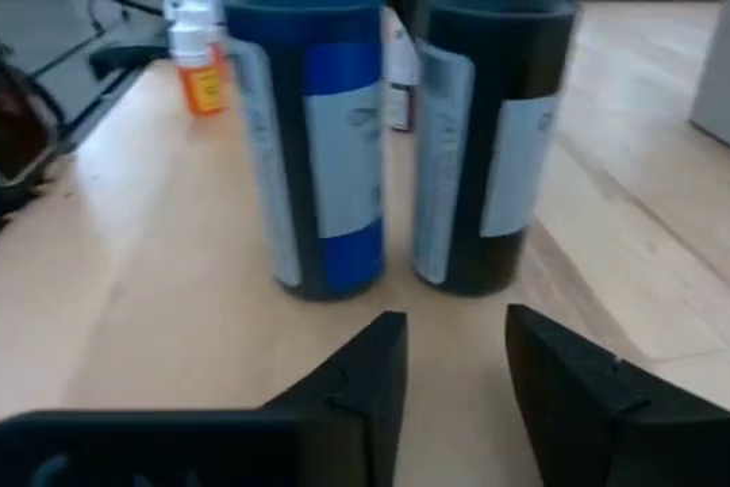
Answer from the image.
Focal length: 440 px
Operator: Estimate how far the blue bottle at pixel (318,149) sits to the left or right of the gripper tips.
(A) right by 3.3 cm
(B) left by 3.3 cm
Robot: (B)
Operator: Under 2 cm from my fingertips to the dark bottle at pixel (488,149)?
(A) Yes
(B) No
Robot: (B)
